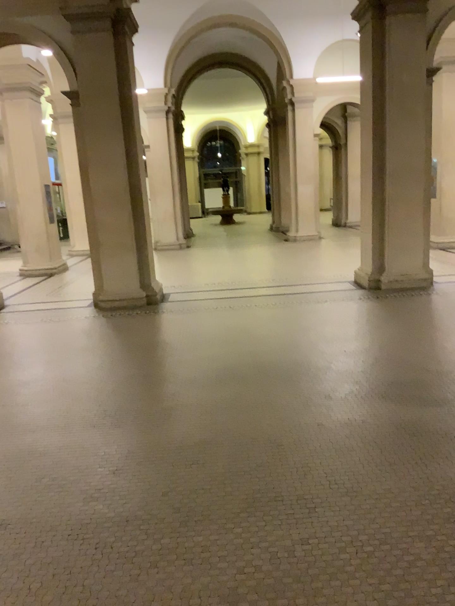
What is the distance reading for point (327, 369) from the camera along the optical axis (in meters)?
4.52

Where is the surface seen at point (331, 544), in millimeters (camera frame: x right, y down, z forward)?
(490, 1155, 2344)

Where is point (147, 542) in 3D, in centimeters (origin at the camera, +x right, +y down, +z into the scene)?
(-38, 119, 244)

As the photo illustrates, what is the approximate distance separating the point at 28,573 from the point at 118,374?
247 centimetres

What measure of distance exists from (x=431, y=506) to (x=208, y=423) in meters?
1.59

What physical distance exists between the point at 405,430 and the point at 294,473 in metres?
0.90

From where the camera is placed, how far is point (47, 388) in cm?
445

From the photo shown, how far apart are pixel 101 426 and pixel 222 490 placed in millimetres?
1256

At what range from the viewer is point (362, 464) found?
299cm

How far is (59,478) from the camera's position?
3.05m

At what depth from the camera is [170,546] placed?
7.84 ft

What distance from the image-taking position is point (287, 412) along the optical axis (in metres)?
3.74

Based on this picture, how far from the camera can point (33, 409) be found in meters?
4.05

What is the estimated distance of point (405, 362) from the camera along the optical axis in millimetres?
4559

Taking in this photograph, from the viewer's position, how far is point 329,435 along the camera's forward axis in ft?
11.0

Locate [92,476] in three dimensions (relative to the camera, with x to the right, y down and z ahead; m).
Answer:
(-0.81, 1.09, 3.05)

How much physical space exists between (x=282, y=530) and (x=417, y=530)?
2.10ft
